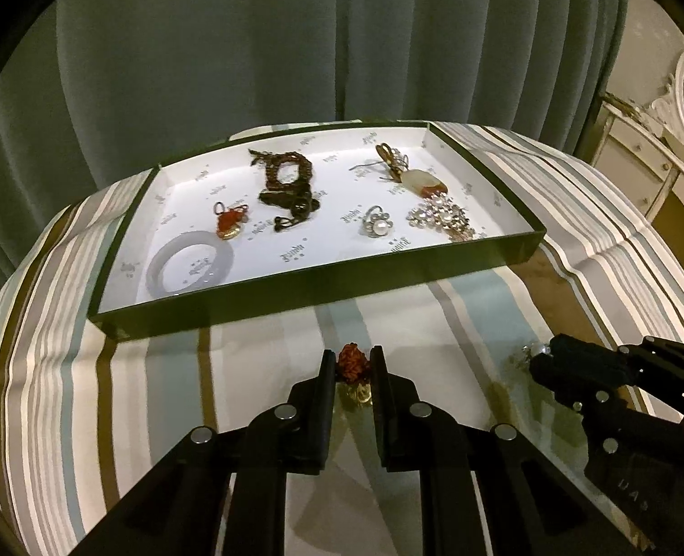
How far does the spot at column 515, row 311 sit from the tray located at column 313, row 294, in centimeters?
13.5
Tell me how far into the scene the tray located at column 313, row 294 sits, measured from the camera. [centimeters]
15.6
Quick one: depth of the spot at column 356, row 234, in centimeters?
20.7
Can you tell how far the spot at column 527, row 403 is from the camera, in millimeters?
121
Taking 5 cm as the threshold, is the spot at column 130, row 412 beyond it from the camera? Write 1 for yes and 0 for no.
1
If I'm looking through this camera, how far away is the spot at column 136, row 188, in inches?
12.6
